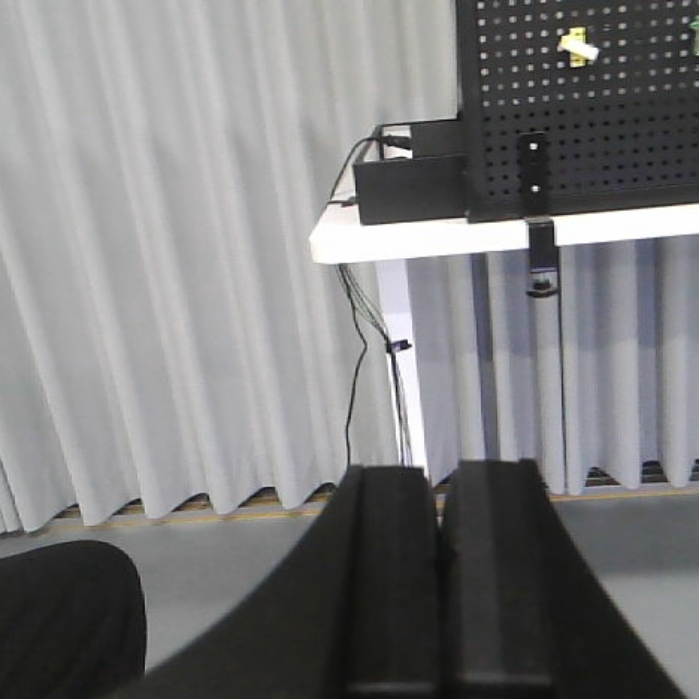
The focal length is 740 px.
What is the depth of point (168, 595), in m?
1.568
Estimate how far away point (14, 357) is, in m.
1.669
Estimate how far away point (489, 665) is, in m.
0.074
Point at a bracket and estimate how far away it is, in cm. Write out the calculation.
Location: (532, 145)
Edges: (532, 133), (545, 296)
Size in pixels = sqrt((545 - 532)^2 + (296 - 133)^2) = 164 px
Real size: about 18.0 cm
Depth = focal length * real size / size in pixels = 740 * 18.0 / 164 = 81.2 cm
